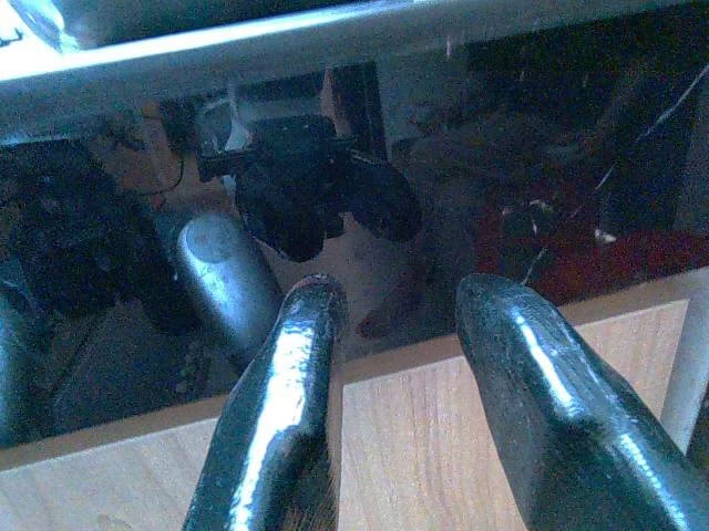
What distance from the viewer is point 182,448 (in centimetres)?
18.4

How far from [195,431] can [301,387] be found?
0.142 metres

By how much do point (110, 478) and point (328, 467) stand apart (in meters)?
0.172

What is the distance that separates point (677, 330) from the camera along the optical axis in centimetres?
19.4

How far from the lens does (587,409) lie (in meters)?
0.057

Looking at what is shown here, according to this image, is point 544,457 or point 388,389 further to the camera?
point 388,389

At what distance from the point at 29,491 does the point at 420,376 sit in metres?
0.169

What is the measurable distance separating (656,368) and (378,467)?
5.47 inches

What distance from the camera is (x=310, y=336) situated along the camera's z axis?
68 mm

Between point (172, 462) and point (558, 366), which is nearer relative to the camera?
point (558, 366)

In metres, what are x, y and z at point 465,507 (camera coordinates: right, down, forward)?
(0.064, 0.135, 0.241)

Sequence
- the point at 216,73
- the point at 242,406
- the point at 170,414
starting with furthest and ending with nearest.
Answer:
the point at 170,414 > the point at 216,73 > the point at 242,406

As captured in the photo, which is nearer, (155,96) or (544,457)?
(544,457)

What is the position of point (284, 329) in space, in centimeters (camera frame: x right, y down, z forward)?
(-1.0, 1.1, 7.1)

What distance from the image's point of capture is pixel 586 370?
61mm

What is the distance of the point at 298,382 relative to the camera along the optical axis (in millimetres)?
61

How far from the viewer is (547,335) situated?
6.6cm

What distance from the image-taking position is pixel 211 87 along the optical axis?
12.3 centimetres

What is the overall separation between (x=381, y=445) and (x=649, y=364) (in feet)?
0.425

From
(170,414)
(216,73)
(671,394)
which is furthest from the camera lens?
(671,394)

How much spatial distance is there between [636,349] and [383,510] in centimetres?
14.8

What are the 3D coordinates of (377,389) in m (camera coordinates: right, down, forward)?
(0.011, 0.054, 0.186)

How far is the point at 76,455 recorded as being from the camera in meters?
0.179
